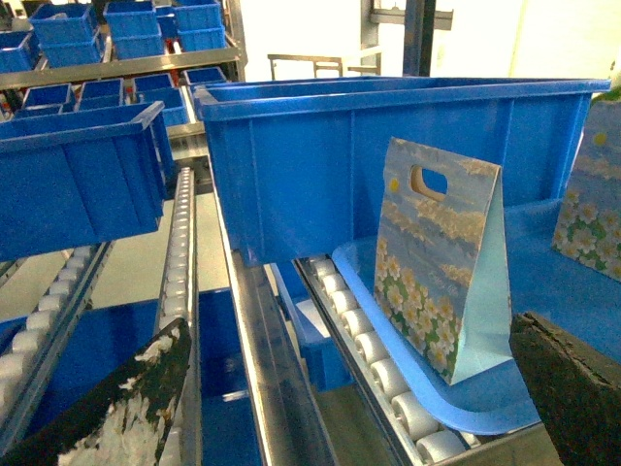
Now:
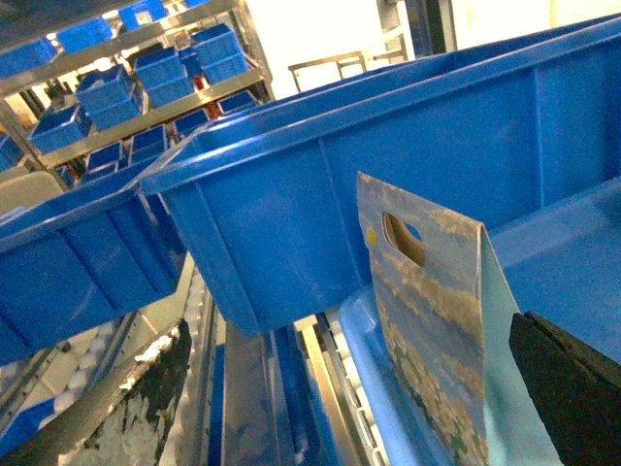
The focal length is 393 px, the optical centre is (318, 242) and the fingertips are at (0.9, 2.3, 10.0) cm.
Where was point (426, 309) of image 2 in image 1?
[434, 233]
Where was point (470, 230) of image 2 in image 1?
[491, 170]
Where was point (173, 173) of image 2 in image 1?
[234, 107]
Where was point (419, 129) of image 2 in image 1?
[423, 123]
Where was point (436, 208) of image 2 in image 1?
[465, 158]
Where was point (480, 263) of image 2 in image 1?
[492, 192]
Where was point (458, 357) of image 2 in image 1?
[455, 263]
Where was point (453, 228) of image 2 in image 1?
[478, 170]
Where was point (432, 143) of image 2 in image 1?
[428, 136]
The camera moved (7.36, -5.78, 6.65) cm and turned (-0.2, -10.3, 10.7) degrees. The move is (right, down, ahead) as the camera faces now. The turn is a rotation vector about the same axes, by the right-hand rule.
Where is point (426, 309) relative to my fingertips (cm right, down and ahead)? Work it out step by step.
Same point in image 1: (434, 233)
Lens distortion: small
Corrected for the turn = (434, 233) rotated by (0.2, 10.3, -10.7) degrees = (511, 201)
Disparity in y = 201 - 309 = -108 px
Pixels from centre = 201 - 242 = -41 px
Depth = (focal length * move down - pixels from centre * move ahead) / disparity = (393 * (-5.78) - (-41) * 6.65) / (-108) = (-2271.54 - (-272.65)) / (-108) = -1998.89 / (-108) = 18.5 cm
Right of the camera = (x - centre x) * depth / focal length = (426 - 318) * 18.5 / 393 = 5.1 cm
Down from the camera = (y - centre y) * depth / focal length = (309 - 242) * 18.5 / 393 = 3.2 cm
Offset = (right, down, depth) - fingertips = (5.1, 3.2, 18.5) - (0.9, 2.3, 10.0) = (4.2, 0.9, 8.5) cm
Would closing now pinch that exact spot? no
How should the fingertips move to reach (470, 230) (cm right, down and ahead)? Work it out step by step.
Same point in image 1: (491, 170)
Lens distortion: small
Corrected for the turn = (491, 170) rotated by (0.2, 10.3, -10.7) degrees = (564, 120)
Disparity in y = 120 - 230 = -110 px
Pixels from centre = 120 - 242 = -122 px
Depth = (focal length * move down - pixels from centre * move ahead) / disparity = (393 * (-5.78) - (-122) * 6.65) / (-110) = (-2271.54 - (-811.3)) / (-110) = -1460.24 / (-110) = 13.3 cm
Right of the camera = (x - centre x) * depth / focal length = (470 - 318) * 13.3 / 393 = 5.1 cm
Down from the camera = (y - centre y) * depth / focal length = (230 - 242) * 13.3 / 393 = -0.4 cm
Offset = (right, down, depth) - fingertips = (5.1, -0.4, 13.3) - (0.9, 2.3, 10.0) = (4.2, -2.7, 3.3) cm
Would closing now pinch that exact spot? no
